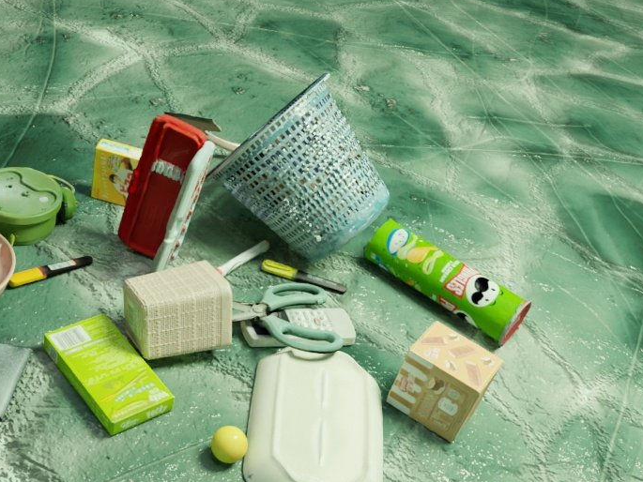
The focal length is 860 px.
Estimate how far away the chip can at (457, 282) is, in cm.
121.6
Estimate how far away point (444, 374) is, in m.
1.005
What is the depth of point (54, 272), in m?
1.118
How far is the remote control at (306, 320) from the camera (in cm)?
112.4
